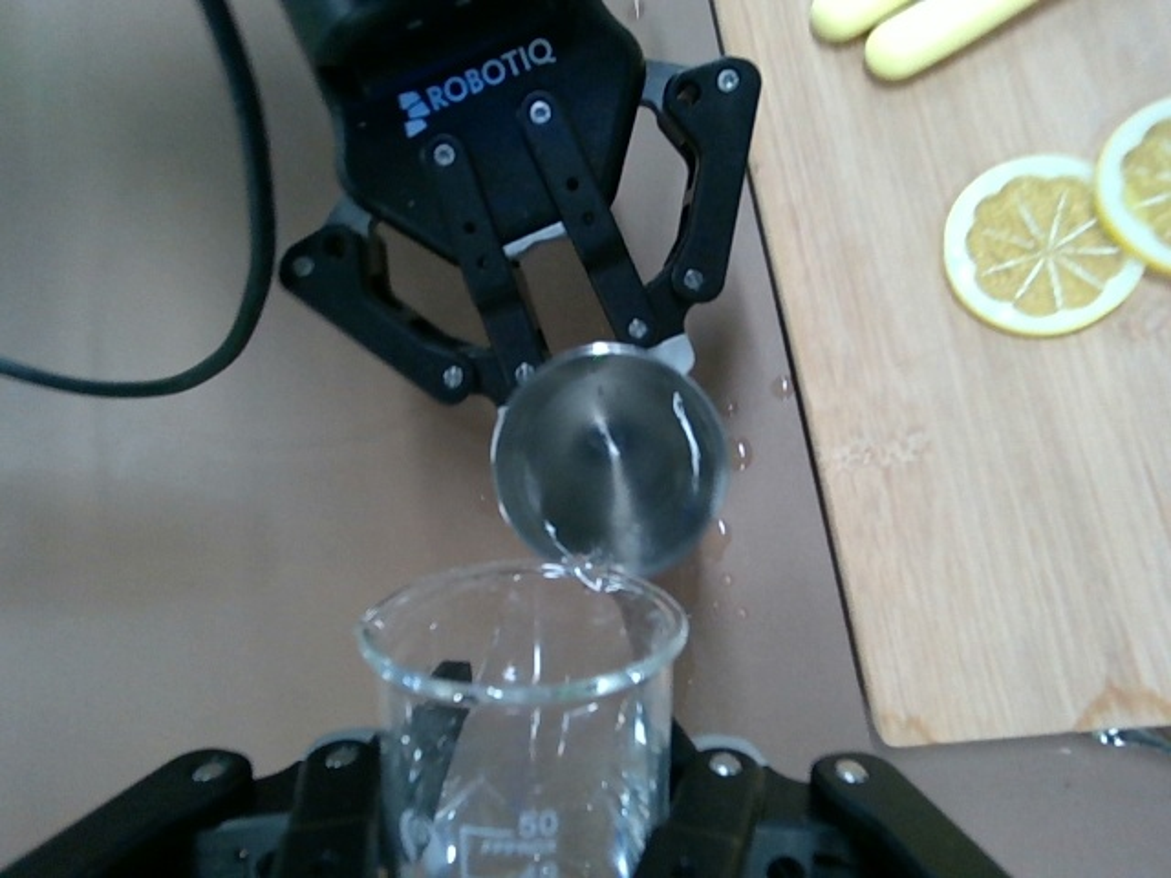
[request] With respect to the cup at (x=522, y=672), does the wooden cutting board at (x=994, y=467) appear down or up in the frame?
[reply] up
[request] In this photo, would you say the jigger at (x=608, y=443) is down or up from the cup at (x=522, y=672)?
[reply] up
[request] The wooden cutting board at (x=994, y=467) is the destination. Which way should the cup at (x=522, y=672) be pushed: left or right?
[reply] right
